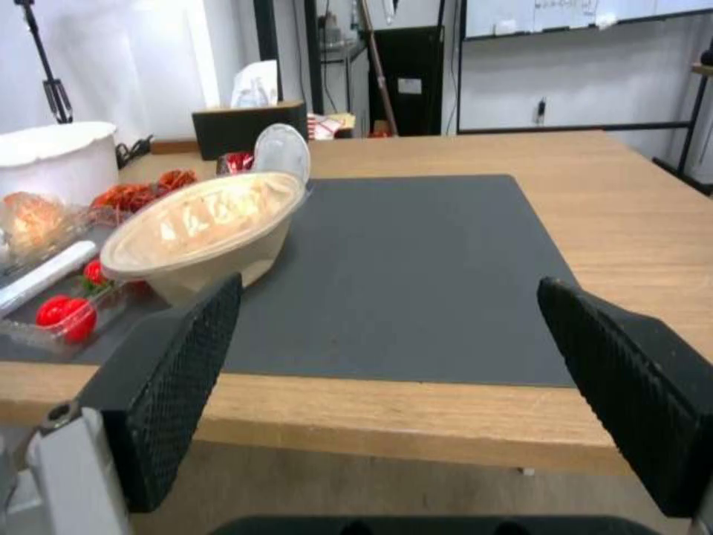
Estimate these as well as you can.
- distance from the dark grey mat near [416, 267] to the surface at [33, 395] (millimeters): 347
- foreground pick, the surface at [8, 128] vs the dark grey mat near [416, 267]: dark grey mat near [416, 267]
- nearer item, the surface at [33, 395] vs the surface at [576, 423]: surface at [576, 423]
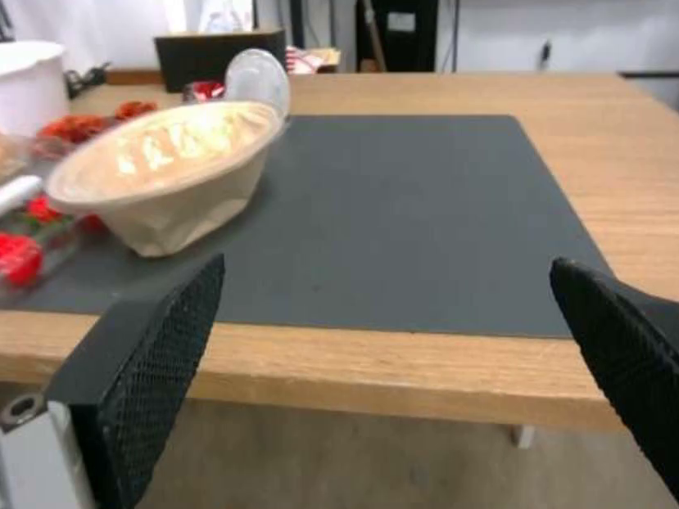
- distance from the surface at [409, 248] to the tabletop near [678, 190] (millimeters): 274
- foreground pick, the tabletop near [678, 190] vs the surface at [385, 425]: tabletop near [678, 190]
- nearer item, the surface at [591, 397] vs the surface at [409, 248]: surface at [591, 397]
